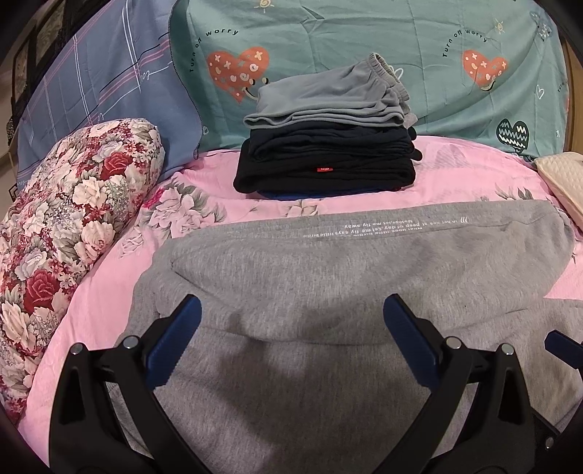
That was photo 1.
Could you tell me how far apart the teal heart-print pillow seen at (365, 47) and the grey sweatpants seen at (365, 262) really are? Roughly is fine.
17 inches
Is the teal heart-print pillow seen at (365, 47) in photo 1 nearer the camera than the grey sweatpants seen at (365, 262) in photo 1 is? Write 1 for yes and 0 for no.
0
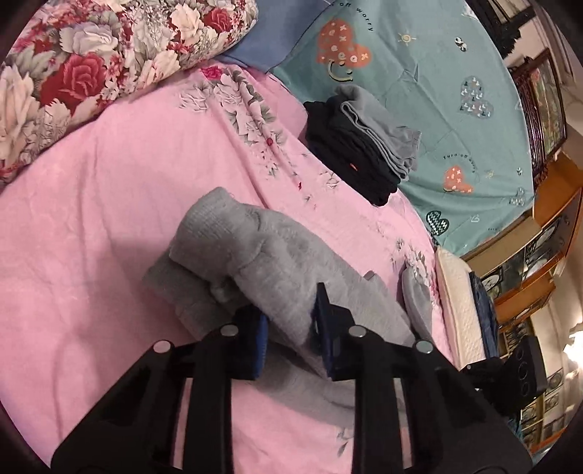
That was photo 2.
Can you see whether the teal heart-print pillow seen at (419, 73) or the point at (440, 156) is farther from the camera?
the point at (440, 156)
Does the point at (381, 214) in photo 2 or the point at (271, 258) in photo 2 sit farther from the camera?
the point at (381, 214) in photo 2
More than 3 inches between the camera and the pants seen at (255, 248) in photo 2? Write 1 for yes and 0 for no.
1
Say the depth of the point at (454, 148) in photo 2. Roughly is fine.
22 inches
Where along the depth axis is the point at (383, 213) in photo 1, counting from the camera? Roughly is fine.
10 inches
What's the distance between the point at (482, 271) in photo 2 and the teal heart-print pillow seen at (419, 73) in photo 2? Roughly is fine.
45 inches
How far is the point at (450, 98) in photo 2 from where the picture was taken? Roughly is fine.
17 inches
